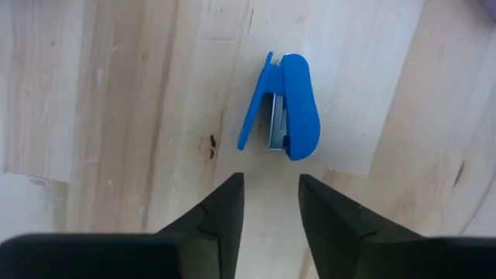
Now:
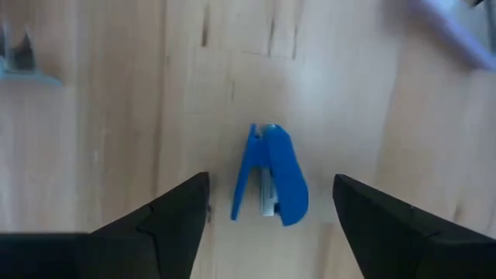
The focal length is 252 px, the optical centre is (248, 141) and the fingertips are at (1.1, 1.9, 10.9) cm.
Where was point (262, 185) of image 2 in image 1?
[273, 116]
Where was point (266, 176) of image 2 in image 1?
[279, 105]
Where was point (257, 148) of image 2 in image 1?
[273, 74]
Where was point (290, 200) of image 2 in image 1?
[301, 133]
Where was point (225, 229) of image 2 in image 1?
[230, 160]
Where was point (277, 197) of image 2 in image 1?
[288, 129]
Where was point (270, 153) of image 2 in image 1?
[285, 81]
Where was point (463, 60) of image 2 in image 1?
[489, 13]
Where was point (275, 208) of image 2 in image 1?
[284, 141]
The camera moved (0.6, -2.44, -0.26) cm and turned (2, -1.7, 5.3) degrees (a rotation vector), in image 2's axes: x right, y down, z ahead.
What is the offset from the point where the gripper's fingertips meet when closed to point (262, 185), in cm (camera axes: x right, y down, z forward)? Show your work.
In image 1: (273, 116)
Lens distortion: small
Without the rotation = (273, 116) rotated by (-2, 1.7, -5.3) degrees = (278, 122)
Parallax in y = 122 - 185 = -63 px
Pixels from centre = 122 - 141 = -19 px
Depth = (focal length * move down - pixels from centre * move ahead) / parallax = (252 * (-2.44) - (-19) * (-0.26)) / (-63) = (-614.88 - 4.94) / (-63) = -619.82 / (-63) = 9.8 cm
Right of the camera = (x - centre x) * depth / focal length = (262 - 248) * 9.8 / 252 = 0.5 cm
Down from the camera = (y - centre y) * depth / focal length = (185 - 141) * 9.8 / 252 = 1.7 cm
Offset = (right, down, depth) - fingertips = (0.5, 1.7, 9.8) - (1.1, 1.9, 10.9) = (-0.6, -0.2, -1.1) cm
If I closed now, would that point be between the fingertips? yes
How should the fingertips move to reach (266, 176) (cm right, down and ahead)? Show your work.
In image 1: (279, 105)
Lens distortion: small
Without the rotation = (279, 105) rotated by (-2, 1.7, -5.3) degrees = (283, 111)
Parallax in y = 111 - 176 = -65 px
Pixels from centre = 111 - 141 = -30 px
Depth = (focal length * move down - pixels from centre * move ahead) / parallax = (252 * (-2.44) - (-30) * (-0.26)) / (-65) = (-614.88 - 7.8) / (-65) = -622.68 / (-65) = 9.6 cm
Right of the camera = (x - centre x) * depth / focal length = (266 - 248) * 9.6 / 252 = 0.7 cm
Down from the camera = (y - centre y) * depth / focal length = (176 - 141) * 9.6 / 252 = 1.3 cm
Offset = (right, down, depth) - fingertips = (0.7, 1.3, 9.6) - (1.1, 1.9, 10.9) = (-0.4, -0.6, -1.3) cm
If I closed now, would that point be between the fingertips? yes
